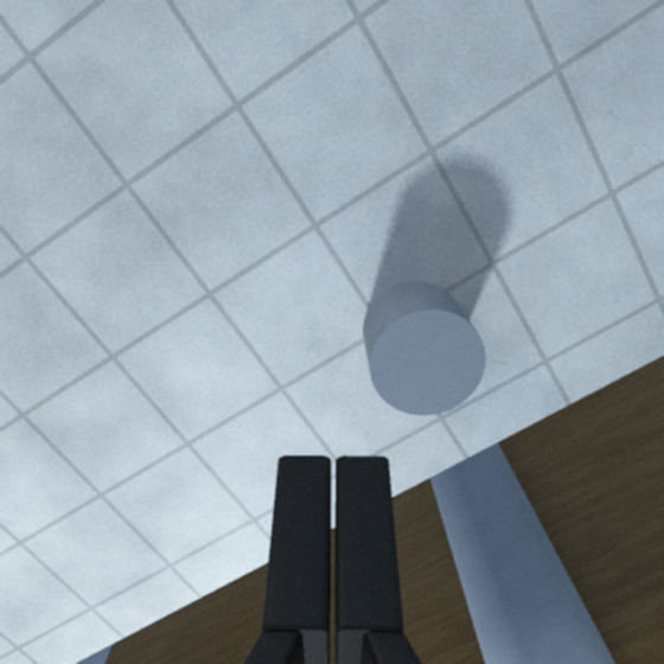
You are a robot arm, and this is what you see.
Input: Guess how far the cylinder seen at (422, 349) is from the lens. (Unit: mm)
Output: Looking through the camera, the cylinder seen at (422, 349) is about 161mm away.
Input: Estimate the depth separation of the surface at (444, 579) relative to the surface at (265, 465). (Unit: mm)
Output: The extra depth of the surface at (444, 579) over the surface at (265, 465) is 393mm.
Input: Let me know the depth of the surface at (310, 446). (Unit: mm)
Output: The z-distance from the camera to the surface at (310, 446) is 205mm.
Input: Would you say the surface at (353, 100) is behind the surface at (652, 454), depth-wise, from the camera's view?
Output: No
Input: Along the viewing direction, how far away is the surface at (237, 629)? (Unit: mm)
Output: In this image, the depth of the surface at (237, 629) is roughly 722mm.
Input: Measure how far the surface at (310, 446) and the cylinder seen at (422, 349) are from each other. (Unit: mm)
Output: distance from the surface at (310, 446) to the cylinder seen at (422, 349) is roughly 67mm
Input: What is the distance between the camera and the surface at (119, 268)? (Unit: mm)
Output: The camera is separated from the surface at (119, 268) by 179mm.
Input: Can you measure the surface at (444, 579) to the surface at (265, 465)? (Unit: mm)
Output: The distance separating the surface at (444, 579) and the surface at (265, 465) is roughly 472mm.
